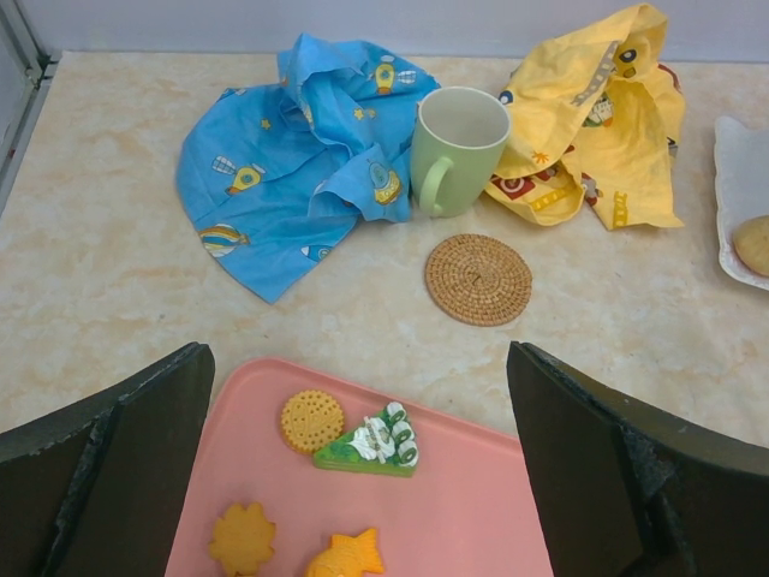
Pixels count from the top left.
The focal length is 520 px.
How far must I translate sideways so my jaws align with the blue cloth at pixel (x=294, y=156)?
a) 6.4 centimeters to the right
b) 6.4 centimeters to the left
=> b) 6.4 centimeters to the left
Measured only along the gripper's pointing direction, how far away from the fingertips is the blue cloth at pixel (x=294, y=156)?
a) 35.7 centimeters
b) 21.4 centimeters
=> a) 35.7 centimeters
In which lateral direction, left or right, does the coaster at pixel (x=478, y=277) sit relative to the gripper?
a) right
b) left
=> a) right
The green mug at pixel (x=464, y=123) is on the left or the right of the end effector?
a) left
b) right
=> b) right
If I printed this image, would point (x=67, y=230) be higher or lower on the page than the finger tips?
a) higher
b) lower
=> a) higher
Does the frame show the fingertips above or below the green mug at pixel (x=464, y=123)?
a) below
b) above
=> a) below
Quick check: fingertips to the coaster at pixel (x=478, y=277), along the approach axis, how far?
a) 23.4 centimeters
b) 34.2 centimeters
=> a) 23.4 centimeters
